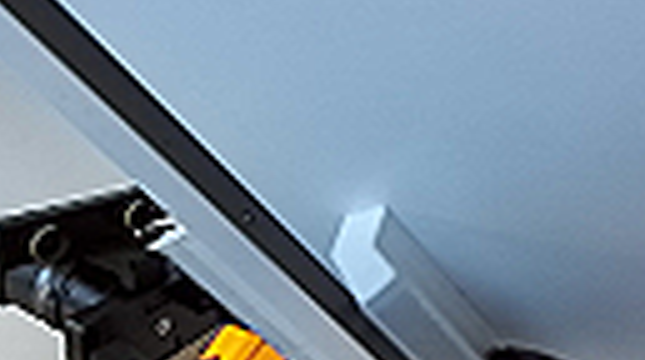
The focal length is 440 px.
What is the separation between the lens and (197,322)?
271 millimetres

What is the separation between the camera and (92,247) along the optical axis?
0.270 metres

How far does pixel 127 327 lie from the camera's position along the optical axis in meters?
0.241

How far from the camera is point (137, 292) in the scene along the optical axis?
0.822 ft

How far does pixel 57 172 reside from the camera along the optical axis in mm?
1869

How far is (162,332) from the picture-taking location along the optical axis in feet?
0.834

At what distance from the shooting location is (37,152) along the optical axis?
1.853 metres
